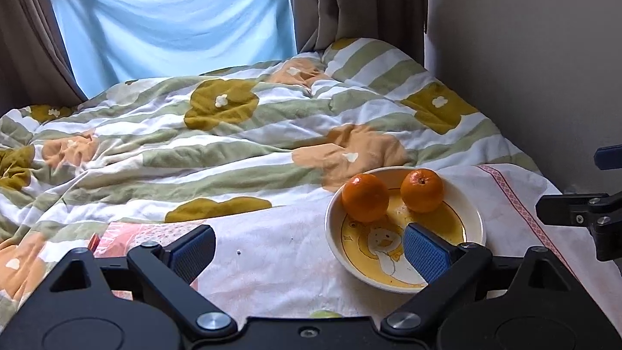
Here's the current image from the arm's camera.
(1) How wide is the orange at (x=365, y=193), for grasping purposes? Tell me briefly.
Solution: That'd be about 2.5 inches.
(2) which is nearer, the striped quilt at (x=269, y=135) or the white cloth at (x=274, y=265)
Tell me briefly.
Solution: The white cloth is nearer the lens.
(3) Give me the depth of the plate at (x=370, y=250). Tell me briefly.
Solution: That's 14.8 inches.
